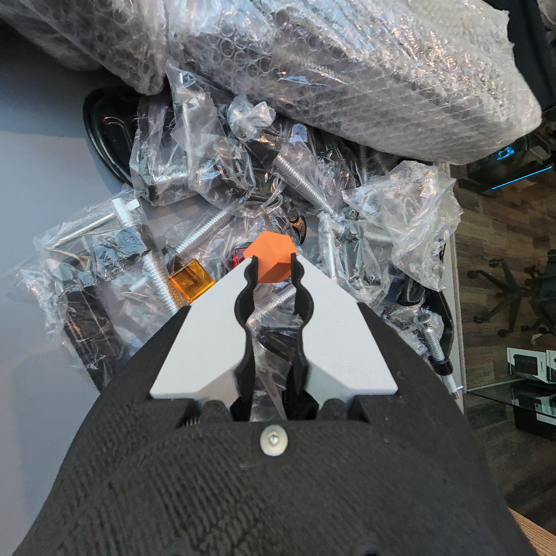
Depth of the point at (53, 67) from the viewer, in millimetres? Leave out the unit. 187
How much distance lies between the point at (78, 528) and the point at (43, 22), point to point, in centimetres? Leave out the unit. 26.0
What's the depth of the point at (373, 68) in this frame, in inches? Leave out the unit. 6.9
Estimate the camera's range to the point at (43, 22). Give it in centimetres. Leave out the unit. 14.9
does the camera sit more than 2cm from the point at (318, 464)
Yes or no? Yes.
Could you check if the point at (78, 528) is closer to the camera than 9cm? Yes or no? Yes.
